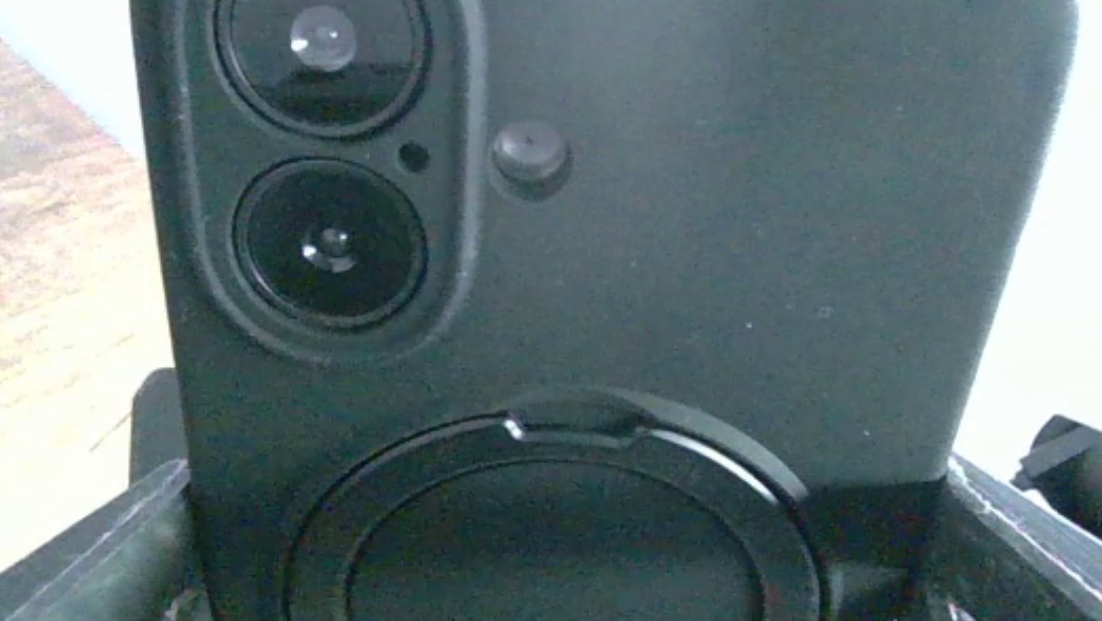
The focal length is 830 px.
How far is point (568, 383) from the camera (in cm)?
7.2
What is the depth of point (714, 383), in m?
0.072
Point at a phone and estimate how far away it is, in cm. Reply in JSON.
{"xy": [592, 172], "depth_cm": 6.6}
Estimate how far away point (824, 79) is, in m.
0.064
